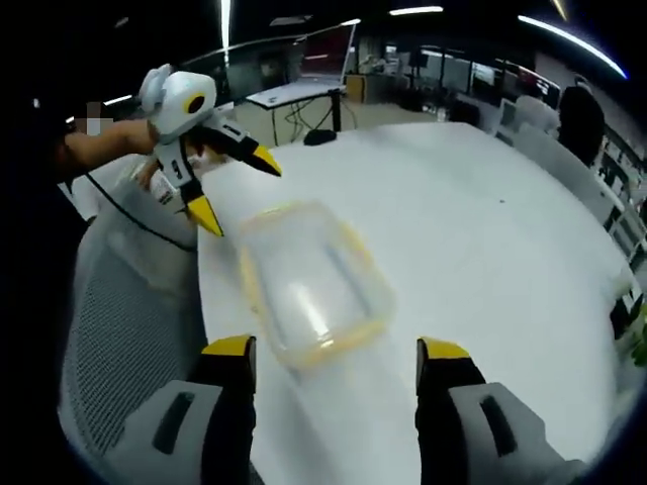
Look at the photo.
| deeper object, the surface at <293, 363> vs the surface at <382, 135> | The surface at <382, 135>. |
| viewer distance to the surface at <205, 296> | 24.9 cm. |
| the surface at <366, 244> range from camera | 29.5 cm. |
